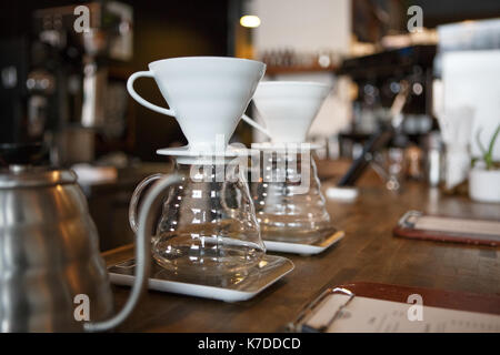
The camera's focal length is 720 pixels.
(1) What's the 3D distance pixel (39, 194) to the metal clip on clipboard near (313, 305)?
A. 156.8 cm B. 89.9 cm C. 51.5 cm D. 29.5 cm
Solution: D
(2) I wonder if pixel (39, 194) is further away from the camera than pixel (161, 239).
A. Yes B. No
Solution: B
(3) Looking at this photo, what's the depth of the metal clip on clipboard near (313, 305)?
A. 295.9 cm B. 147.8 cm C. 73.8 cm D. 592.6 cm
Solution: C
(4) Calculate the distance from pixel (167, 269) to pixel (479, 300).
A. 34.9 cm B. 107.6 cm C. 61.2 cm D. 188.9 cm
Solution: A
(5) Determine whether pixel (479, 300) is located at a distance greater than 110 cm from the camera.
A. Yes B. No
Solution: B
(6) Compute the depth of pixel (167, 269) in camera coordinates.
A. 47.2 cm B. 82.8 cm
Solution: B
